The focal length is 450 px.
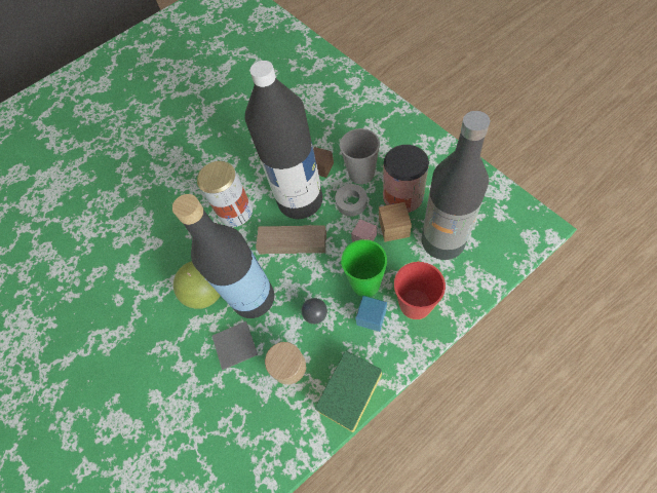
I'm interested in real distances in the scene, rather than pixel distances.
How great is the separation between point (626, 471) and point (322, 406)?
95.9cm

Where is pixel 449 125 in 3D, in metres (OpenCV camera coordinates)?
(0.453, -0.453, 1.672)

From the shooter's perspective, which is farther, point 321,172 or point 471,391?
point 471,391

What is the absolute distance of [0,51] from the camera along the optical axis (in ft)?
4.35

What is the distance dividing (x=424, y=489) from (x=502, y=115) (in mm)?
1296

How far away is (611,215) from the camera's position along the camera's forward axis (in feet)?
4.73

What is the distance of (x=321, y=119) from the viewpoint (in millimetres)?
934

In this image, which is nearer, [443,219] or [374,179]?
[443,219]

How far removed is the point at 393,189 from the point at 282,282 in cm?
24.9

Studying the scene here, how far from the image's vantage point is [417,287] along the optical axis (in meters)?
0.73

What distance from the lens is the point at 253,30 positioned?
1084 mm

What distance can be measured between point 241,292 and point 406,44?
160.9 centimetres

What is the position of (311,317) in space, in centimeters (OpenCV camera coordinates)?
(-2.7, 11.3, 70.5)

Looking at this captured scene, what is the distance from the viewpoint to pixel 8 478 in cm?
67.8

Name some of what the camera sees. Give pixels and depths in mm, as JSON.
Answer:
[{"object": "bottle", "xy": [457, 192], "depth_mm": 591}, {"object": "tile", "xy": [234, 345], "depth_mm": 730}, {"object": "can", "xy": [404, 176], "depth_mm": 717}]

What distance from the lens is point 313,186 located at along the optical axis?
769 mm

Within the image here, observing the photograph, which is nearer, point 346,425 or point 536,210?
point 346,425

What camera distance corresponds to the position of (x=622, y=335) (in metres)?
1.27
